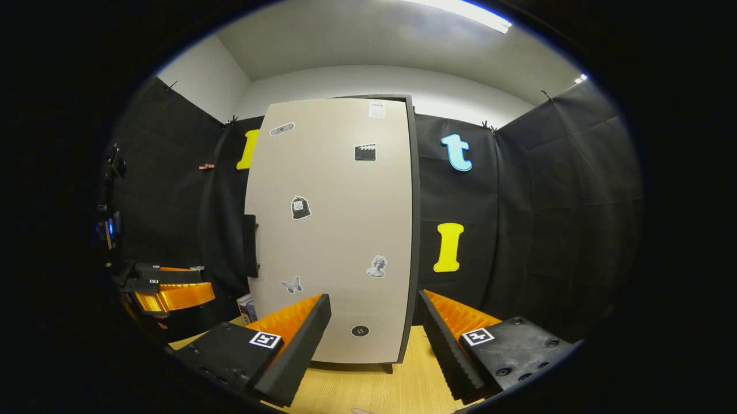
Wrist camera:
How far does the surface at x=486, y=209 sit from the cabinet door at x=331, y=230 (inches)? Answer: My estimate is 36.0 inches.
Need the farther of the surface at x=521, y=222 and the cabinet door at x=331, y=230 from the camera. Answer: It's the surface at x=521, y=222.
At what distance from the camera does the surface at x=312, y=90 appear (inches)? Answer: I'd say 44.2 inches.
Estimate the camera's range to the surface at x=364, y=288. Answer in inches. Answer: I'd estimate 11.9 inches.
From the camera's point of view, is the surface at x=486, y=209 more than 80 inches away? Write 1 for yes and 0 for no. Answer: 0
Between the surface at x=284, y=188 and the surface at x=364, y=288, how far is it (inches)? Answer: 9.9 inches
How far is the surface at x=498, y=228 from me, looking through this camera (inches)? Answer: The surface at x=498, y=228 sits about 34.0 inches away.
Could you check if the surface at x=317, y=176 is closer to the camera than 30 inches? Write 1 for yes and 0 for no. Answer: 1
